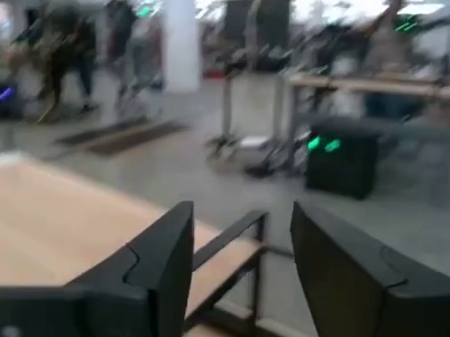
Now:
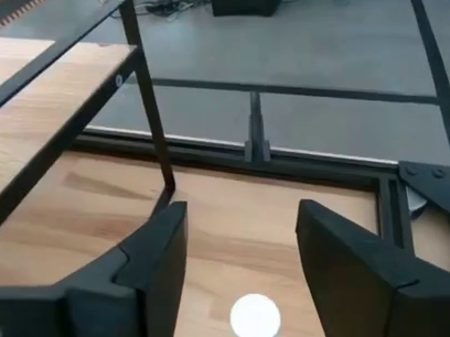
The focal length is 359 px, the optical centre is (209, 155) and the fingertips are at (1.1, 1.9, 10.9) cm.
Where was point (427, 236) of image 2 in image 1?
out of view
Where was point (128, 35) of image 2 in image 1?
[259, 234]
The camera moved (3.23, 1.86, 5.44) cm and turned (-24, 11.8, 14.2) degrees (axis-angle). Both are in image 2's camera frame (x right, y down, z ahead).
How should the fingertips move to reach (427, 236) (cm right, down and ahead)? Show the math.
Match in image 1: out of view, so can't triangulate
Depth ≈ 27.3 cm
Right of the camera = (x - centre x) · depth / focal length = (427 - 209) · 27.3 / 359 = 16.6 cm
Down from the camera = (y - centre y) · depth / focal length = (236 - 155) · 27.3 / 359 = 6.2 cm
Offset = (right, down, depth) - fingertips = (16.6, 6.2, 27.3) - (1.1, 1.9, 10.9) = (15.5, 4.3, 16.4) cm
Would closing now pinch that exact spot? no
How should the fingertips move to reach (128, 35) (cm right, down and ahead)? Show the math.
Match in image 1: (259, 234)
Lens distortion: small
With the camera's turn undone = (259, 234) rotated by (24, -11.8, -14.2) degrees = (183, 77)
Parallax in x = 183 - 128 = 55 px
Pixels from centre = 183 - 209 = -26 px
Depth = (focal length · move right - pixels from centre · move ahead) / parallax = (359 · 3.23 - (-26) · 5.44) / 55 = (1159.57 - (-141.44)) / 55 = 1301.01 / 55 = 23.7 cm
Right of the camera = (x - centre x) · depth / focal length = (128 - 209) · 23.7 / 359 = -5.3 cm
Down from the camera = (y - centre y) · depth / focal length = (35 - 155) · 23.7 / 359 = -7.9 cm
Offset = (right, down, depth) - fingertips = (-5.3, -7.9, 23.7) - (1.1, 1.9, 10.9) = (-6.4, -9.8, 12.8) cm
Would closing now pinch that exact spot? no
